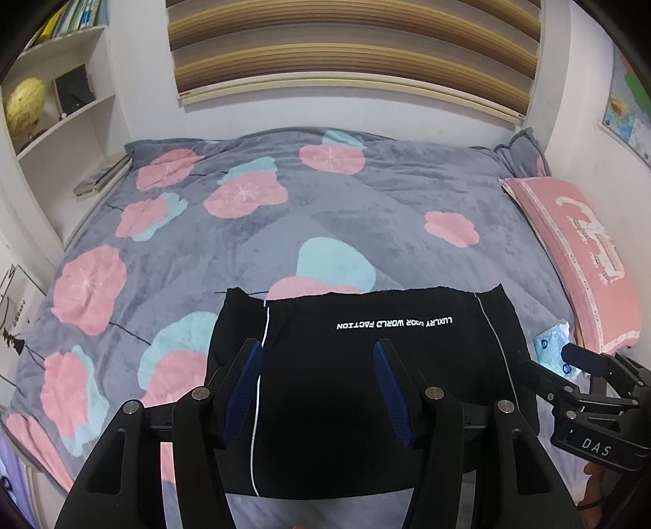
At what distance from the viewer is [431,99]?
721 millimetres

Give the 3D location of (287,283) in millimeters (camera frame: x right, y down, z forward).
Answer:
(-70, 15, 503)

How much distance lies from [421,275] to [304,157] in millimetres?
544

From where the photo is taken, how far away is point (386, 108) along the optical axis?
0.77 m

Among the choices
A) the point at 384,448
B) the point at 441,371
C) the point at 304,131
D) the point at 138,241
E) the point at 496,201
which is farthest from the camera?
the point at 304,131

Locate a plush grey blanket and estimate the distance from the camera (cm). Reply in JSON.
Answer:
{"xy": [366, 212], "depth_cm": 62.9}

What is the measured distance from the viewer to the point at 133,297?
1.490 feet

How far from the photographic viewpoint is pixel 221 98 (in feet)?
2.37

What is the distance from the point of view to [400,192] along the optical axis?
0.69 m

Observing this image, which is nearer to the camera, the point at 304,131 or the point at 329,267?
the point at 329,267

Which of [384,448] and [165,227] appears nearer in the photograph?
[384,448]

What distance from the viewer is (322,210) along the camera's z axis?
24.84 inches

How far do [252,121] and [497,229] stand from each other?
942 mm

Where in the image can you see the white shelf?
(61, 121)

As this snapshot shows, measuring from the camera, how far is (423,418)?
67mm

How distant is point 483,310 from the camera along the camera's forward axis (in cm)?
39.4

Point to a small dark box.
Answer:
(73, 94)

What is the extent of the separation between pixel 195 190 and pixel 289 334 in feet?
1.99

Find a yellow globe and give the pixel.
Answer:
[24,106]

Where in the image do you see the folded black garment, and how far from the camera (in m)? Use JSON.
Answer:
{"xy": [366, 386], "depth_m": 0.300}

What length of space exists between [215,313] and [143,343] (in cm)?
17.0

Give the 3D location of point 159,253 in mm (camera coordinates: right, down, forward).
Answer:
(-411, -57, 534)
